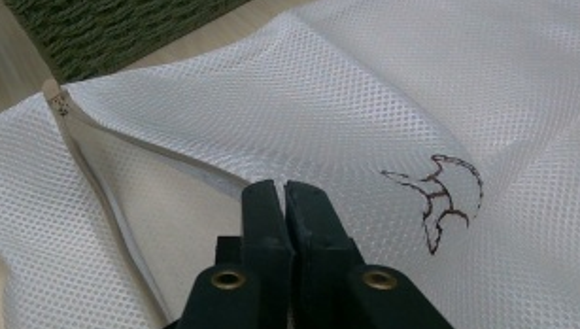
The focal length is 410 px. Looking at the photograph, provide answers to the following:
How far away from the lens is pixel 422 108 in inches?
10.94

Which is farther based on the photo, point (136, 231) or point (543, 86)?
point (543, 86)

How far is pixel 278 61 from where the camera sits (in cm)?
30.0

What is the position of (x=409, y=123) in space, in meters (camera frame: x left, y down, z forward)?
(-0.074, -0.025, 0.269)

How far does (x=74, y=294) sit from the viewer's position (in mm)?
217

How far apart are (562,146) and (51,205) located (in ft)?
1.040

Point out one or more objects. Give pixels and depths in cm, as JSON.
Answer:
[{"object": "small dark logo", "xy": [441, 197], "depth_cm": 23.4}]

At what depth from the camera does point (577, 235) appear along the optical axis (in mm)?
243

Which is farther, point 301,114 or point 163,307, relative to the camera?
point 301,114

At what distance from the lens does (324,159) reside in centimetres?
25.1

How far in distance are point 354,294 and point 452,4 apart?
323 mm

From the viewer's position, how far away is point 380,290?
0.071 metres

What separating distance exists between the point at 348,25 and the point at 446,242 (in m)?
0.182

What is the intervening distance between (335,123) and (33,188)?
0.646 feet

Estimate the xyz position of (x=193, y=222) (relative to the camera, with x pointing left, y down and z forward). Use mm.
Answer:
(59, 35, 245)

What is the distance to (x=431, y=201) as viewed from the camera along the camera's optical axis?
23.1 cm

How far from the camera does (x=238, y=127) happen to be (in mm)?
276

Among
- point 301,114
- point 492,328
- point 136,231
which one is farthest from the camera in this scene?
point 301,114
